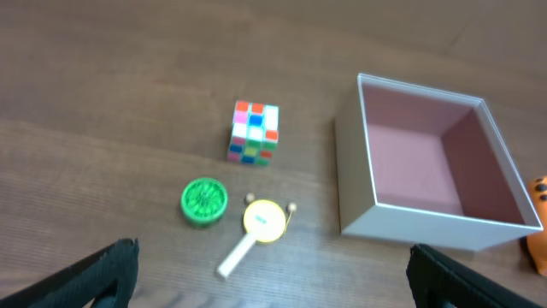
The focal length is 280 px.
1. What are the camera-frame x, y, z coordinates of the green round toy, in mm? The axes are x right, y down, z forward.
-80, 50, 313
